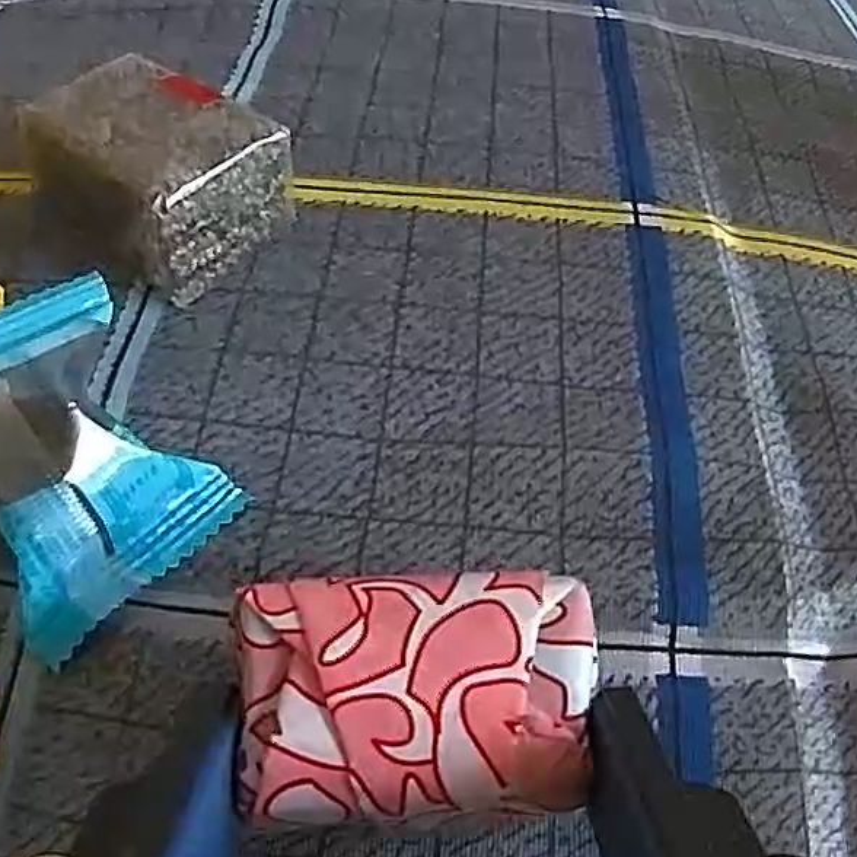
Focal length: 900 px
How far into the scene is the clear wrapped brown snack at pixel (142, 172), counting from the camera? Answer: 6.3 inches.
